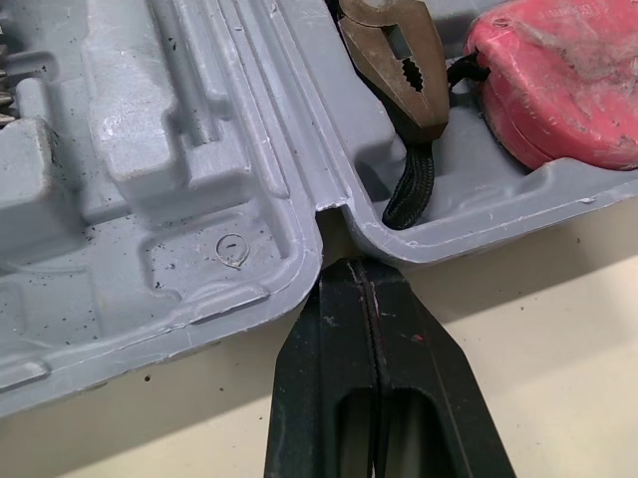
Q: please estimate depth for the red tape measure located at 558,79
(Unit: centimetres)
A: That's 10.1 centimetres.
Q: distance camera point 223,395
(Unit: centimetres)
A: Around 8.8 centimetres.
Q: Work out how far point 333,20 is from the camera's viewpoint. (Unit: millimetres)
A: Estimated at 109 millimetres.
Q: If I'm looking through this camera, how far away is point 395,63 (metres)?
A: 0.105 metres from the camera.
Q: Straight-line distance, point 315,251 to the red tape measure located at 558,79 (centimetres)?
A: I'd say 7.9 centimetres.
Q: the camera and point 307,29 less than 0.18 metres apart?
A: Yes
